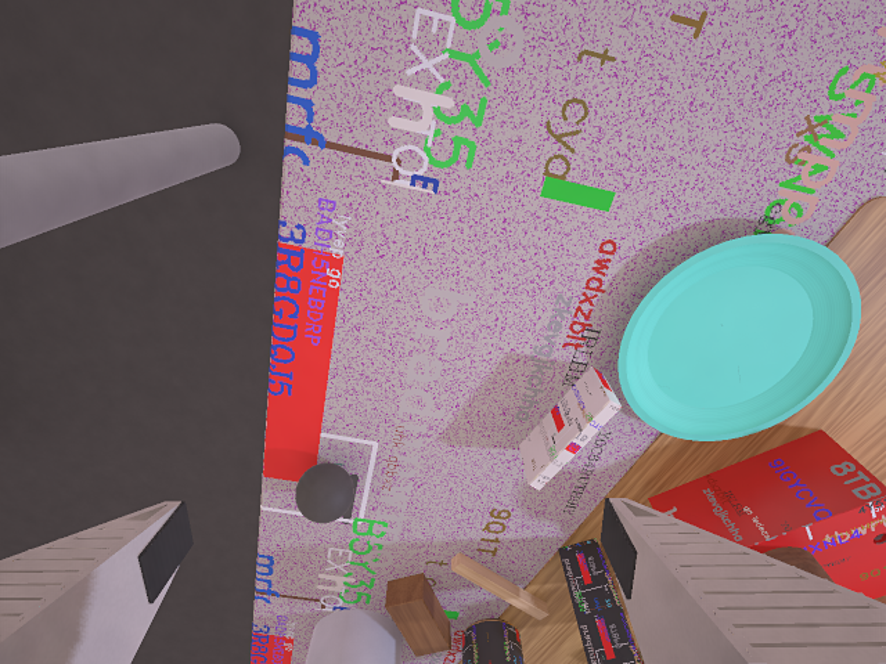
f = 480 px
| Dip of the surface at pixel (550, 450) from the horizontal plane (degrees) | 89 degrees |
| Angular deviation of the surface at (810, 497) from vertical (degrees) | 0 degrees |
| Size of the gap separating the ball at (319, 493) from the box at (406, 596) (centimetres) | 11 cm |
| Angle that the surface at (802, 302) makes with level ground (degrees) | 1 degree |
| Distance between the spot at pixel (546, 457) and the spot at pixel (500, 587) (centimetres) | 16 cm |
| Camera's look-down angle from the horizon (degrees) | 63 degrees |
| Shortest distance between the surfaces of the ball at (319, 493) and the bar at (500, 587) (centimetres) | 11 cm |
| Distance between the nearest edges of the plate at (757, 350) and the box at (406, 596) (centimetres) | 22 cm |
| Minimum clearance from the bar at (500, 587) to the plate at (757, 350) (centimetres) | 18 cm |
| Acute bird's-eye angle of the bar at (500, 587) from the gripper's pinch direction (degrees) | 41 degrees |
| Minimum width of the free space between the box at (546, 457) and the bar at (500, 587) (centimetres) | 11 cm |
